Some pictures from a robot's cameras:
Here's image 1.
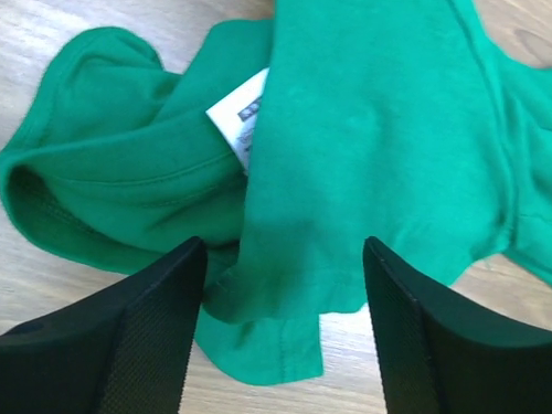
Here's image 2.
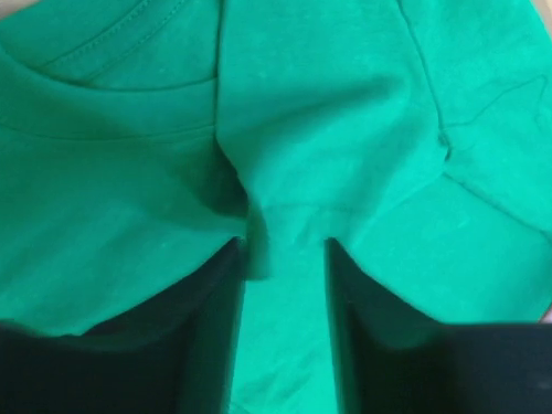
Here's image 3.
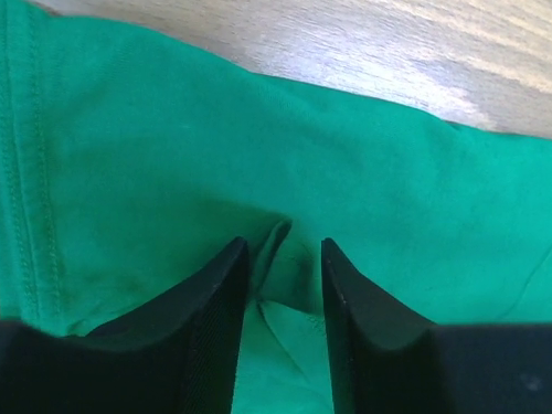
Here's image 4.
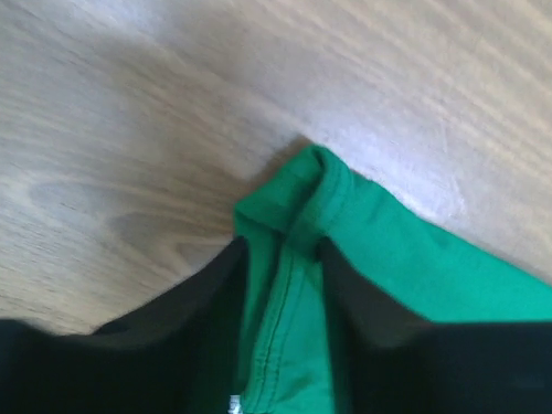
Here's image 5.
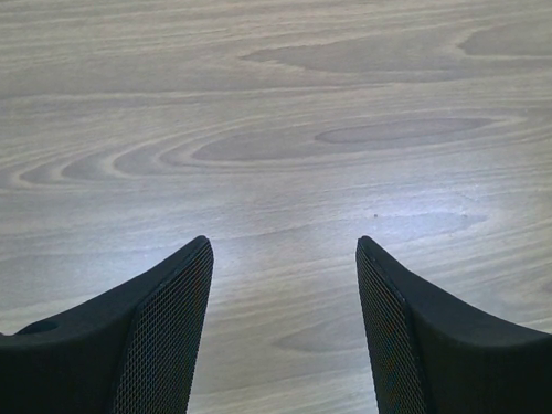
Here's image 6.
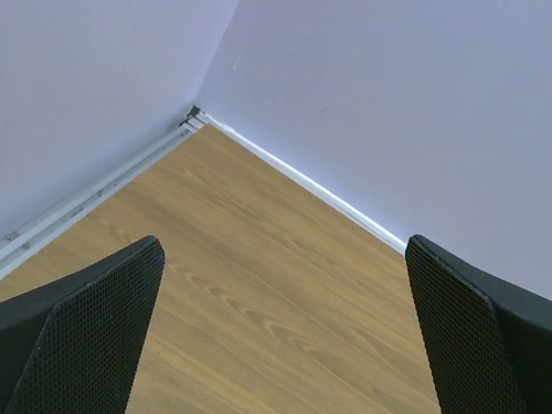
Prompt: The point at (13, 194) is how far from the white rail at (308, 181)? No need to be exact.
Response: 483 millimeters

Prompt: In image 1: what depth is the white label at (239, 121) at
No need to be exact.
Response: 158 millimeters

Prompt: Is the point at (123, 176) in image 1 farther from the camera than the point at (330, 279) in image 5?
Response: No

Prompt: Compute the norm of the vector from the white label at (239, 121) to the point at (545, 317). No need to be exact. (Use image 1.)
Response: 258 millimeters

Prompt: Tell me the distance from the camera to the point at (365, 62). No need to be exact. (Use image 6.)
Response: 667 millimeters

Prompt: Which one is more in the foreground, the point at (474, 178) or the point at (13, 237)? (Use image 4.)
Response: The point at (13, 237)

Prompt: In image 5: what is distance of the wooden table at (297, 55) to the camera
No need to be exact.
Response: 350 millimeters

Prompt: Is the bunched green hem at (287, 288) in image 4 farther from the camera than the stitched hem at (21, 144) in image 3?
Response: Yes

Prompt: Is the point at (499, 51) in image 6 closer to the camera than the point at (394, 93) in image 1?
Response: No

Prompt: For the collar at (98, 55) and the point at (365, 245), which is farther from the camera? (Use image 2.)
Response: The point at (365, 245)

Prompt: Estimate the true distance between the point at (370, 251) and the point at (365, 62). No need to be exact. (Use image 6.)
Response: 315 millimeters

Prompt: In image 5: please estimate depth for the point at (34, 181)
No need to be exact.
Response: 314 millimeters

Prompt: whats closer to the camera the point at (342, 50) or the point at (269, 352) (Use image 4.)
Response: The point at (342, 50)

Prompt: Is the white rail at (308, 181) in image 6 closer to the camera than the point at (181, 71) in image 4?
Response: No

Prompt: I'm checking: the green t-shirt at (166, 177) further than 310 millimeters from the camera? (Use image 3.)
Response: No

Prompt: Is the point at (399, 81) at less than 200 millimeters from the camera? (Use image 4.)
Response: Yes

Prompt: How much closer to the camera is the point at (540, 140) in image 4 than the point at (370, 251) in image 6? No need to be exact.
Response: 566 millimeters

